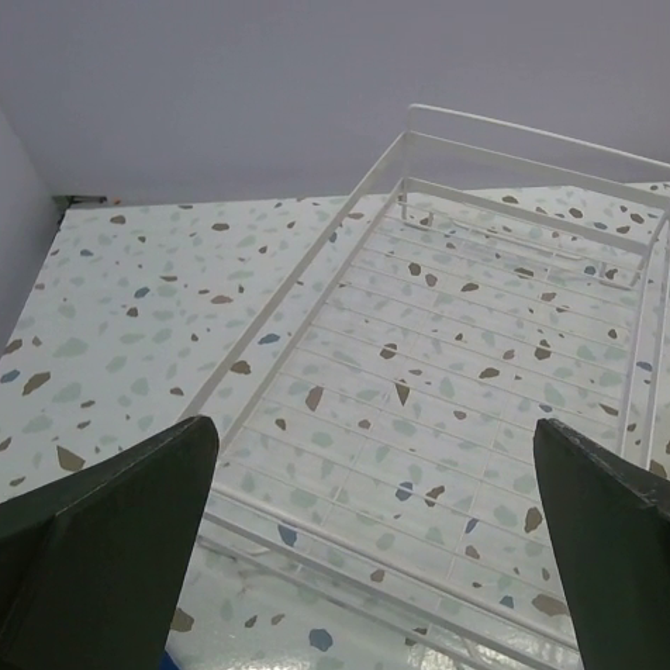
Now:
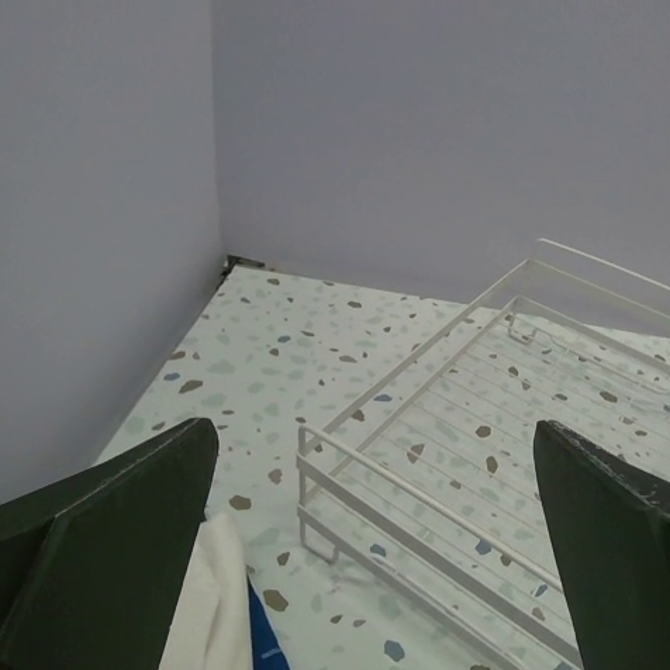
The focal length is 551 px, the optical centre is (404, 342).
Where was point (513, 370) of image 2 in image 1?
[414, 266]
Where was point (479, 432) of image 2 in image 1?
[384, 353]
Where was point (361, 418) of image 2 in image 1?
[246, 371]
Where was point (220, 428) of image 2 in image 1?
[80, 427]
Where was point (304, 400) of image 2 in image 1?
[177, 365]
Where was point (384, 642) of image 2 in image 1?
[309, 633]
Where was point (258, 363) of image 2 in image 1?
[115, 332]
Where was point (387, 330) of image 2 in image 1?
[264, 250]
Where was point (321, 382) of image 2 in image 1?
[194, 336]
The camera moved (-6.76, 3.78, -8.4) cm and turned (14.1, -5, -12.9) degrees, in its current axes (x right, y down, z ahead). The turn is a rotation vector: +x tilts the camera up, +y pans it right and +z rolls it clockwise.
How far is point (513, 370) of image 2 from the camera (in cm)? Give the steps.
In image 1: (414, 266)
Lens distortion: small
With the camera's turn undone = (414, 266) rotated by (-14.1, 5, 12.9) degrees = (464, 411)
Parallax in x = 464 − 513 = -49 px
Pixels from centre = 464 − 404 = 60 px
Depth = (focal length × move right − pixels from centre × move ahead) / parallax = (551 × (-6.76) − 60 × (-8.4)) / (-49) = (-3724.76 − (-504)) / (-49) = -3220.76 / (-49) = 65.7 cm
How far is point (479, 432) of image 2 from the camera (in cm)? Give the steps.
In image 1: (384, 353)
Lens distortion: small
With the camera's turn undone = (384, 353) rotated by (-14.1, 5, 12.9) degrees = (414, 492)
Parallax in x = 414 − 479 = -65 px
Pixels from centre = 414 − 404 = 10 px
Depth = (focal length × move right − pixels from centre × move ahead) / parallax = (551 × (-6.76) − 10 × (-8.4)) / (-65) = (-3724.76 − (-84)) / (-65) = -3640.76 / (-65) = 56.0 cm
